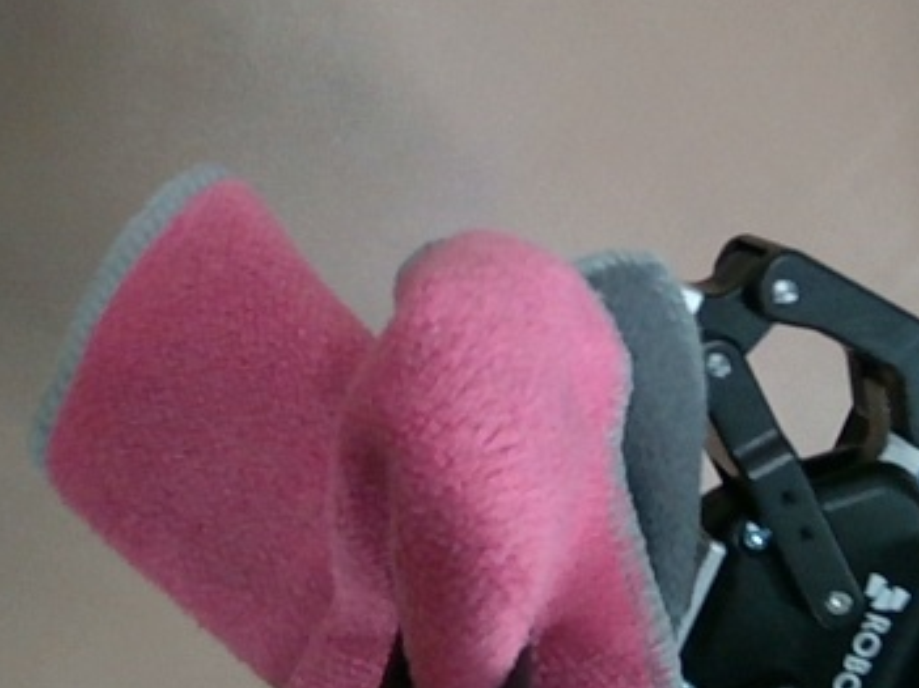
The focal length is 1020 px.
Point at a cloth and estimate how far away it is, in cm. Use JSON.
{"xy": [352, 529], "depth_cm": 14.7}
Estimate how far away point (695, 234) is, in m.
0.67
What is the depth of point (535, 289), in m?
0.15
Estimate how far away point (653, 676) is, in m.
0.15
